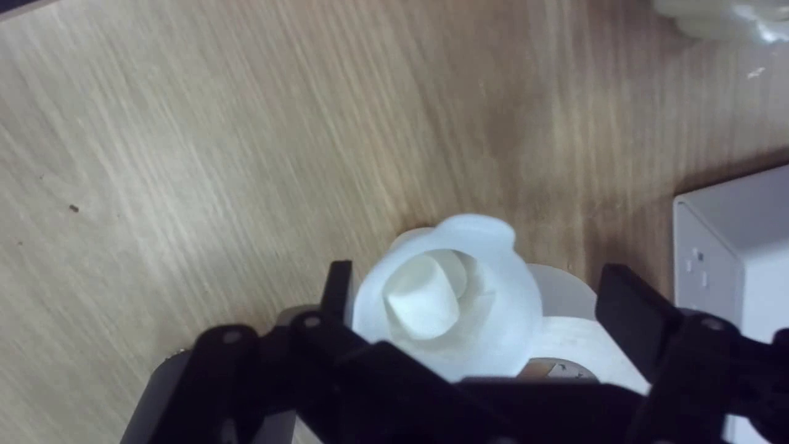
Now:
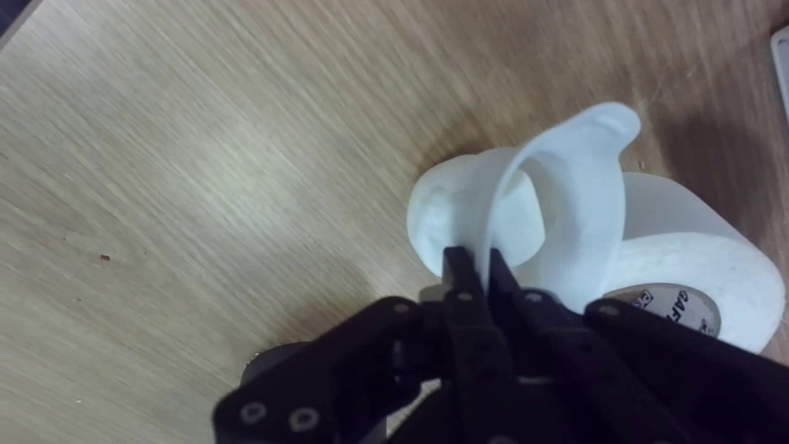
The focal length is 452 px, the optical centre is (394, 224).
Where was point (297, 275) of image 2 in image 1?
[256, 279]
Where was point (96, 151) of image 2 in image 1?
[121, 108]
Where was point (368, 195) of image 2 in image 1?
[350, 225]
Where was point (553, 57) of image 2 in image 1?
[529, 161]
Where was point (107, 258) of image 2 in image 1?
[76, 209]
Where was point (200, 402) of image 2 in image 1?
[94, 389]
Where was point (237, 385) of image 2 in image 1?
[144, 380]
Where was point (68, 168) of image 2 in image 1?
[85, 114]
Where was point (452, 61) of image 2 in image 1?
[456, 138]
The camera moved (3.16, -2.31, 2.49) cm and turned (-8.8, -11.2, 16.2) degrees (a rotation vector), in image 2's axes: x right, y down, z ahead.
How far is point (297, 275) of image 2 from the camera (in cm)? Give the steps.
Same point in image 1: (256, 279)
Lens distortion: small
Without the rotation = (256, 279) rotated by (8.8, 11.2, -16.2) degrees = (358, 232)
Disparity in x = 358 - 297 = 61 px
Pixels from centre = 358 - 394 = -36 px
Depth = (focal length * move right - pixels from centre * move ahead) / disparity = (452 * 3.16 - (-36) * 2.49) / 61 = (1428.32 - (-89.64)) / 61 = 1517.96 / 61 = 24.9 cm
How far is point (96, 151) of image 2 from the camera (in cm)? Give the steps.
Same point in image 1: (121, 108)
Lens distortion: small
Without the rotation = (121, 108) rotated by (8.8, 11.2, -16.2) degrees = (193, 113)
Disparity in x = 193 - 96 = 97 px
Pixels from centre = 193 - 394 = -201 px
Depth = (focal length * move right - pixels from centre * move ahead) / disparity = (452 * 3.16 - (-201) * 2.49) / 97 = (1428.32 - (-500.49)) / 97 = 1928.81 / 97 = 19.9 cm
